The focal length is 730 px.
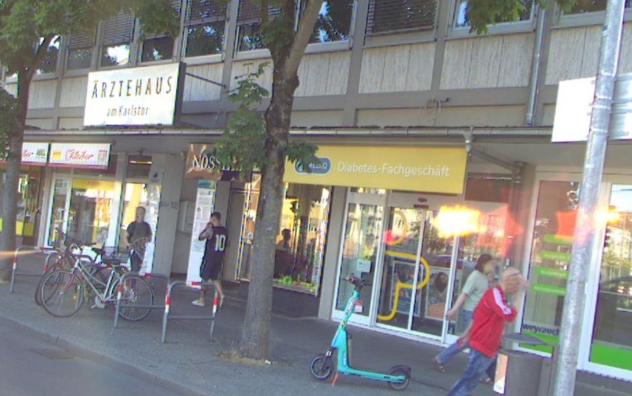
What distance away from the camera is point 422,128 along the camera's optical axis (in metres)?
13.0

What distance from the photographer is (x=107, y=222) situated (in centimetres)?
1909

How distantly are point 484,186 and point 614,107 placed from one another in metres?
8.11

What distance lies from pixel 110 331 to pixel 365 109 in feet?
21.1

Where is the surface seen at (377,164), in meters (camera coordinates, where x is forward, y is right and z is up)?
(11.45, 0.94, 0.49)

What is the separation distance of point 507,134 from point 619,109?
3.69 metres

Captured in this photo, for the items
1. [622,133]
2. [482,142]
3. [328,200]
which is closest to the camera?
[622,133]

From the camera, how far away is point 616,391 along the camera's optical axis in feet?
33.7

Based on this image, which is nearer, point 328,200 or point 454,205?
point 454,205

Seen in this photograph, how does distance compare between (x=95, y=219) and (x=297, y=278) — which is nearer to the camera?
(x=297, y=278)

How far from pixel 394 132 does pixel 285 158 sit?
242 centimetres

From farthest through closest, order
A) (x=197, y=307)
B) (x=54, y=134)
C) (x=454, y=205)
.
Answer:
(x=54, y=134), (x=197, y=307), (x=454, y=205)

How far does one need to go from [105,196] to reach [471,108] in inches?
411

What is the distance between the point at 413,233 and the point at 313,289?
2.50 metres

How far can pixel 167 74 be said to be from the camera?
48.9 ft

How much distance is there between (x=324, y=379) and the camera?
8276mm

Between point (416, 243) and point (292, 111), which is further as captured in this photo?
point (416, 243)

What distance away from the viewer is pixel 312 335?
1194 cm

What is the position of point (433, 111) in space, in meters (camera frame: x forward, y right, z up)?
(12.87, 2.01, 1.43)

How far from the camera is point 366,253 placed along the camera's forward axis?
1362 centimetres

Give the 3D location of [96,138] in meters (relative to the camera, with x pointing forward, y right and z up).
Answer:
(16.29, -4.97, 1.29)

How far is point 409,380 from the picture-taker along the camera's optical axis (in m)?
8.39

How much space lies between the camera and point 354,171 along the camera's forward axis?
1172 cm
